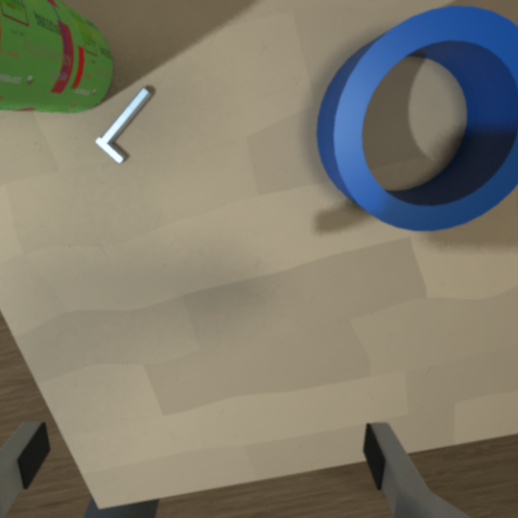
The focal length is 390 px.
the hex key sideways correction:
6 cm to the left
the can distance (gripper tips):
14 cm
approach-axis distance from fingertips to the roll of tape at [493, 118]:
12 cm
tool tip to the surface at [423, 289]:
20 cm
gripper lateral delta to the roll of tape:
14 cm to the right
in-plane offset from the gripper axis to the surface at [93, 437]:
11 cm to the left and 14 cm down
